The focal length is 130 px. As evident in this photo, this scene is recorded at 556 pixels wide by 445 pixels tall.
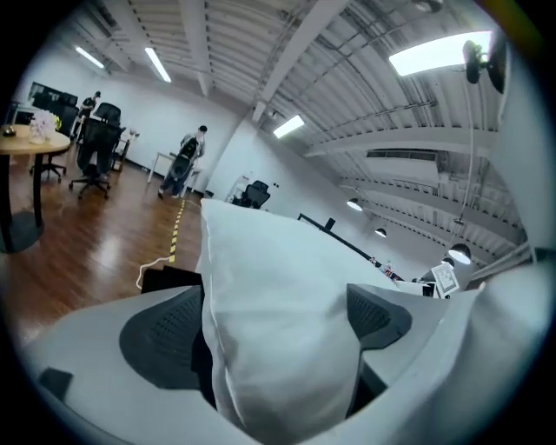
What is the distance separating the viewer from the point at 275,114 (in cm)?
231.8

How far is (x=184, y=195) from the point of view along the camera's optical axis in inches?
122.22

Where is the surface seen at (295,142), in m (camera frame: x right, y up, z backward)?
(0.543, 2.521, -3.900)

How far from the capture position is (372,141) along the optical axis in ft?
6.128

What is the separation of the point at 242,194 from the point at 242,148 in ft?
5.935

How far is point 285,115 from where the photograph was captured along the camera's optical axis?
9.392 ft

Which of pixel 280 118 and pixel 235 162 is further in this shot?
pixel 235 162

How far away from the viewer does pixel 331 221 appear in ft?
13.813

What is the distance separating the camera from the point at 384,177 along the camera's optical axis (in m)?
2.989

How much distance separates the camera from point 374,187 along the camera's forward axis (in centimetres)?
351.0

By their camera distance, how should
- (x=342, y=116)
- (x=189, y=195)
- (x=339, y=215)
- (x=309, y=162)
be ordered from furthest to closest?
(x=339, y=215)
(x=309, y=162)
(x=189, y=195)
(x=342, y=116)

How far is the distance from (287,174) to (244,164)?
4.664ft

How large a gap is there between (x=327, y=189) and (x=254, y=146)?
3.066m

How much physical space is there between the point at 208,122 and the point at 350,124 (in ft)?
11.970

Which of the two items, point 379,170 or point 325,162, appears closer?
point 379,170

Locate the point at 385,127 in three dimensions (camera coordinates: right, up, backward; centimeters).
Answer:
(181.6, 159.4, -159.1)

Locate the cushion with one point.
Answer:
(278,296)

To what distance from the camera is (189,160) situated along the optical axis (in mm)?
2207
